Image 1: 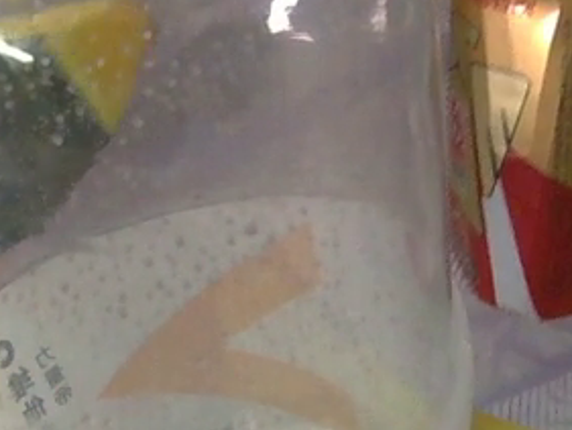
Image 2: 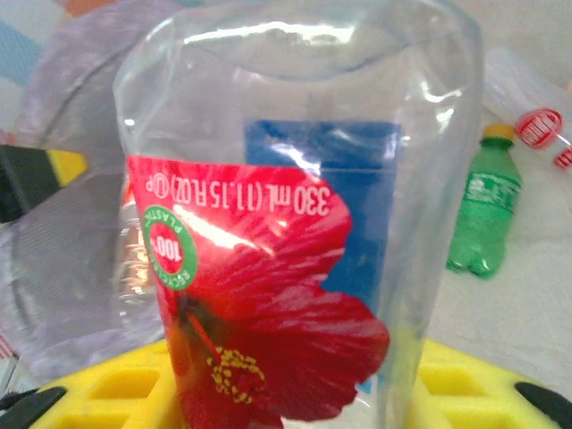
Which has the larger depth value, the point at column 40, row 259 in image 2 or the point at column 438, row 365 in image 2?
The point at column 40, row 259 in image 2.
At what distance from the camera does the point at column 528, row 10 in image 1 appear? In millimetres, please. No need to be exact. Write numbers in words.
Two hundred forty-eight millimetres.
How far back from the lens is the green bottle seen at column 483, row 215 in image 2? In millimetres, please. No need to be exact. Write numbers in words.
Three hundred thirty-eight millimetres.
